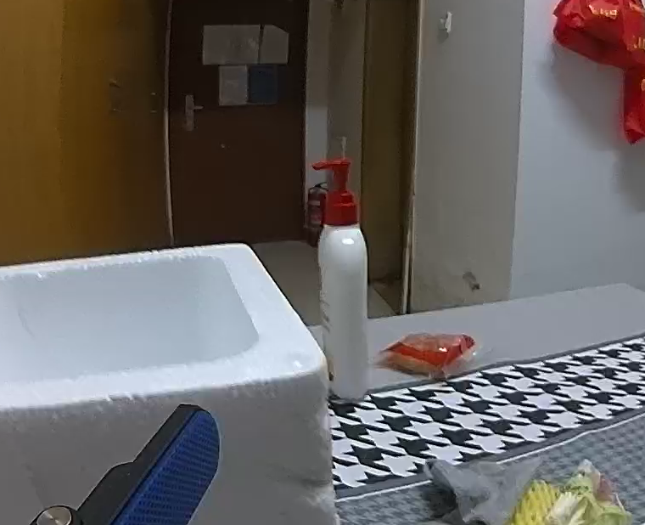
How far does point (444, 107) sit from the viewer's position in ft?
6.15

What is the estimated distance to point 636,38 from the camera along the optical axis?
123.4 cm

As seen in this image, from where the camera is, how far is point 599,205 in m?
1.49

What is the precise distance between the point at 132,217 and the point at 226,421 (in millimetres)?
2407

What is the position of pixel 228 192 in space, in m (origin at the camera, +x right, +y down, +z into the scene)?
(-0.721, -0.521, 3.909)

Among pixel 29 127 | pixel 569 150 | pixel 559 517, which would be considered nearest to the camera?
pixel 559 517

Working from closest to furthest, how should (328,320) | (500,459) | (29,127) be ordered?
(500,459), (328,320), (29,127)

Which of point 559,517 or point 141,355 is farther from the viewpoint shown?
point 141,355

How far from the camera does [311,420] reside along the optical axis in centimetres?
16.5

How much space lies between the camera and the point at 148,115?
283.0 centimetres

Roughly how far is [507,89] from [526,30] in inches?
7.86

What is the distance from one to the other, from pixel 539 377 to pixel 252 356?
1.216 feet

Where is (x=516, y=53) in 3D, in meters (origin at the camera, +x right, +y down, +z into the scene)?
(0.542, -0.613, 1.353)

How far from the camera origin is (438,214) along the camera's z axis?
2.01 meters

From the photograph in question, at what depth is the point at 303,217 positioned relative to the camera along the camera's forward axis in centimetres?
407.8

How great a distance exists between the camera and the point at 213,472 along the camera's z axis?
4.38 inches

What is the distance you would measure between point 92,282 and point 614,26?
1.48 meters

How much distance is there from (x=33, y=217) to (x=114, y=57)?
2.902ft

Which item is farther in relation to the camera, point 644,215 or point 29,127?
point 644,215

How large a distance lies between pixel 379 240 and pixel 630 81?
1.86 metres

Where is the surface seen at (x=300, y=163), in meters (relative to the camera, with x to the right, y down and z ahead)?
(-0.177, -0.748, 3.955)

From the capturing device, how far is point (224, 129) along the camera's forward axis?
378.2cm
